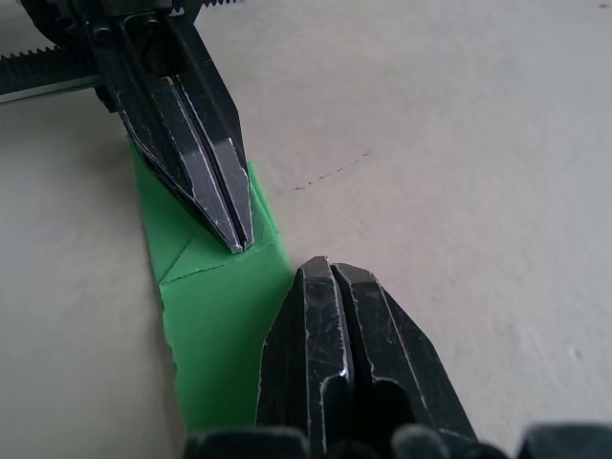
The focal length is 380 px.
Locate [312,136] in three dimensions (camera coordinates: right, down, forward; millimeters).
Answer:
(2, -35, 144)

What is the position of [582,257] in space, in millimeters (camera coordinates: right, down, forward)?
(85, 9, 113)

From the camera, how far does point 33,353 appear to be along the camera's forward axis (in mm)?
98

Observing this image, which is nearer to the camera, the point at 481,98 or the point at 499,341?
the point at 499,341

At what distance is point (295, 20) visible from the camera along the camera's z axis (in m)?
0.190

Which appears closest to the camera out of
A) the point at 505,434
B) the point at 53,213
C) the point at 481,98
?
the point at 505,434

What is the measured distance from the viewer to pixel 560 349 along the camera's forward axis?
0.320 feet

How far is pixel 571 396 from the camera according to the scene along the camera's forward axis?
9.1cm

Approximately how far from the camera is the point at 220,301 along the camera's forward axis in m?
0.102

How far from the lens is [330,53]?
0.575 ft

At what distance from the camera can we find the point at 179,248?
0.364 ft

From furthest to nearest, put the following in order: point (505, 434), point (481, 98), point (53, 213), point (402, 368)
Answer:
point (481, 98), point (53, 213), point (505, 434), point (402, 368)

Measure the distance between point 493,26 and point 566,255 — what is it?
13.8cm

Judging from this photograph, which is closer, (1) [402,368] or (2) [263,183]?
(1) [402,368]

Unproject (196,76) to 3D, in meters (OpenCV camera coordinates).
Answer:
(-0.034, -0.046, 0.115)

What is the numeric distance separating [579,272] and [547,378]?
0.119 ft

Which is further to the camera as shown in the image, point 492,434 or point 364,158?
point 364,158

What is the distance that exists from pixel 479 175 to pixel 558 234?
32mm

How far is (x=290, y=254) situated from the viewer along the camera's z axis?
11.4 centimetres

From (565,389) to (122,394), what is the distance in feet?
0.359

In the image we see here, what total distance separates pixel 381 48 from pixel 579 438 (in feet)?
0.570

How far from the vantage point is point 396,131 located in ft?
0.480
